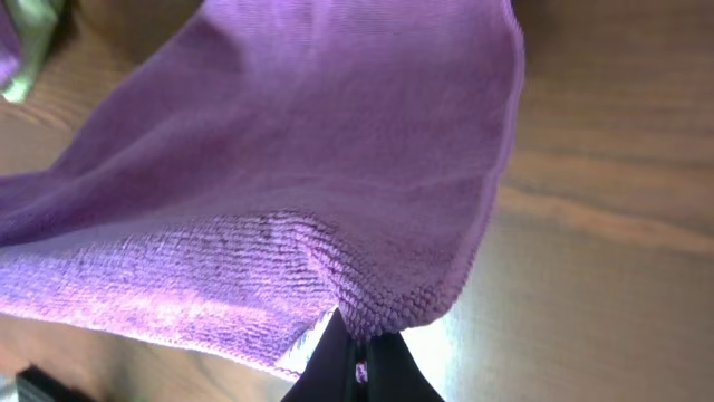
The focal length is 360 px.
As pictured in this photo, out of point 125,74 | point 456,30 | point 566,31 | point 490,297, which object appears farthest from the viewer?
point 125,74

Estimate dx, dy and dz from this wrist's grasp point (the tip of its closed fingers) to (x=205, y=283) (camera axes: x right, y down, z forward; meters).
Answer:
(-0.060, -0.001, 0.051)

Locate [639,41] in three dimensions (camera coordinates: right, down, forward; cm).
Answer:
(14.9, -8.2, 18.7)

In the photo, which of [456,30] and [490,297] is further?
[490,297]

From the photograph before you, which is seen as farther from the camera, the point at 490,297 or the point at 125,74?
the point at 125,74

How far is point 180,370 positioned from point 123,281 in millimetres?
305

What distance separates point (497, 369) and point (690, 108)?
19.3cm

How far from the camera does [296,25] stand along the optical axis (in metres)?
0.261

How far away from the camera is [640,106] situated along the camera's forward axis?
0.630 feet

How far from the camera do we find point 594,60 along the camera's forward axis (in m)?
0.196

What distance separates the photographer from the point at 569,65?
0.201 metres

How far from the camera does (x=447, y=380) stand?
0.269m

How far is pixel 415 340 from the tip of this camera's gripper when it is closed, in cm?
19.9

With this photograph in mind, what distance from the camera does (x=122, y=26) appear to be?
0.337 m

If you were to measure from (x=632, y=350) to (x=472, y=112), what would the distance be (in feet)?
0.566

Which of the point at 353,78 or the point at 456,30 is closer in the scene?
the point at 456,30

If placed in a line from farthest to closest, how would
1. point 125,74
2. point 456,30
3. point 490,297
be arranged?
point 125,74 > point 490,297 > point 456,30

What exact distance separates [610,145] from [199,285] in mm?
224

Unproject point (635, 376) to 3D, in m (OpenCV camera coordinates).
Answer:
(0.171, 0.108, 0.218)

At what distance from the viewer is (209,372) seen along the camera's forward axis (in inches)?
15.05

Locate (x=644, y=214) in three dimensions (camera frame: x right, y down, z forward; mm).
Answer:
(163, 9, 201)

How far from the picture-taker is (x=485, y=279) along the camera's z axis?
0.799 ft

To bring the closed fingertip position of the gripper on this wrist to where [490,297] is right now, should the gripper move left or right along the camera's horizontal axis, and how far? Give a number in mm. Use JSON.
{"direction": "right", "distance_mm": 93}

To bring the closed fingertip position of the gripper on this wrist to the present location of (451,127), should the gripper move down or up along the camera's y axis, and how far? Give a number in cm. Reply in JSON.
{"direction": "up", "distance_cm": 7.9}

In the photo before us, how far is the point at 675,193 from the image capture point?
0.193 metres

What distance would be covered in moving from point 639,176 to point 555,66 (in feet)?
0.253

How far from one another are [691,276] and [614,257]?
0.036 metres
